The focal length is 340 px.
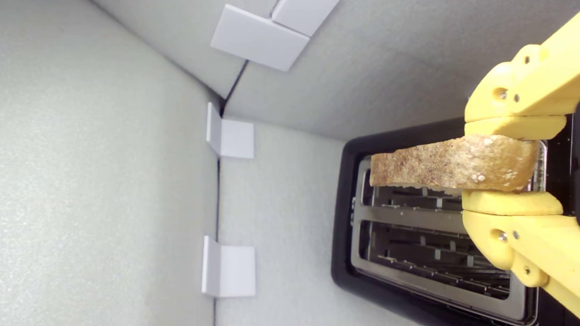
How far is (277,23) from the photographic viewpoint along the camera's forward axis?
405mm

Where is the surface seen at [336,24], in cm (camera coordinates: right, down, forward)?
(5.6, -16.9, 42.0)

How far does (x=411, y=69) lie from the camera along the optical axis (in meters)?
0.504

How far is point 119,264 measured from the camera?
32.8 centimetres

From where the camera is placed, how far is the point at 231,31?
41.4cm

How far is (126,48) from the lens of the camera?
400 millimetres

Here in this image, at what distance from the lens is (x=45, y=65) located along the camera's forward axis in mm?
312

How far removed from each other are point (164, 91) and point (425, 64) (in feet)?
1.196

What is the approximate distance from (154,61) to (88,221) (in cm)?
22.3

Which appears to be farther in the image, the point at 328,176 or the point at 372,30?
the point at 328,176

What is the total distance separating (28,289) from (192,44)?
0.319 meters

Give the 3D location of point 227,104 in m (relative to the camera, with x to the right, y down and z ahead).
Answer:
(-0.103, -0.097, 0.556)

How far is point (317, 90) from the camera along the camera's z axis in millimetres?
535

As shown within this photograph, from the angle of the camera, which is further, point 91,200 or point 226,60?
point 226,60

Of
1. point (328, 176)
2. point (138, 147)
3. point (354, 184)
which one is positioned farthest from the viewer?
point (328, 176)

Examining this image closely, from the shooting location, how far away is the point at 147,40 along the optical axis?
425 mm

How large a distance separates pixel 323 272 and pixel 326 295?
3.5 cm
